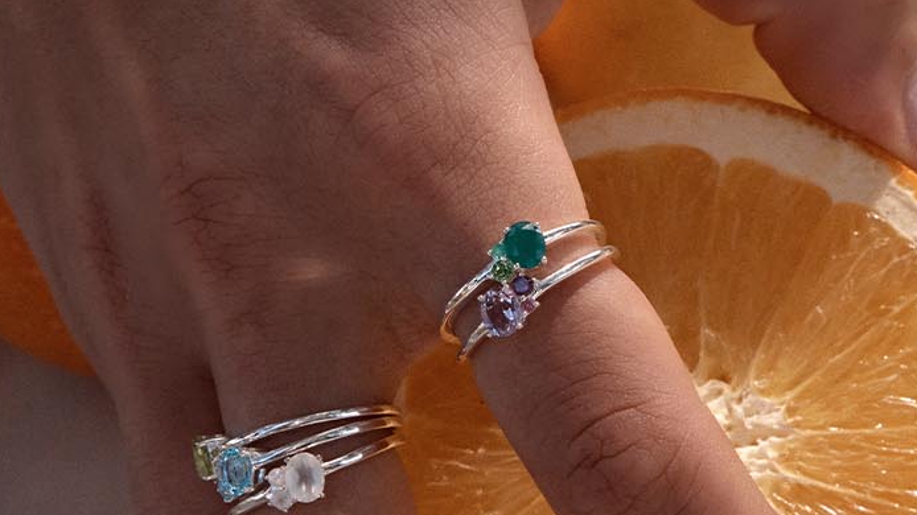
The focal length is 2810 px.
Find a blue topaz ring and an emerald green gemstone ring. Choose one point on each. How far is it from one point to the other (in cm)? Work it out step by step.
Blue topaz ring: pixel (282, 449), depth ≈ 29.0 cm
Emerald green gemstone ring: pixel (517, 279), depth ≈ 28.4 cm
Difference in the image plane ≈ 3.0 cm
Depth difference = 29.0 − 28.4 = 0.6 cm
Distance = √(difference in the image plane² + depth difference²) = √(3.0² + 0.6²) = 3.1 cm
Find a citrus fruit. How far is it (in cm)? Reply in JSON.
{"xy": [807, 408], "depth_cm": 30.4}
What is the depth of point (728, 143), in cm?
31.3
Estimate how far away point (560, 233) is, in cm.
28.6
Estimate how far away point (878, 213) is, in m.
0.31
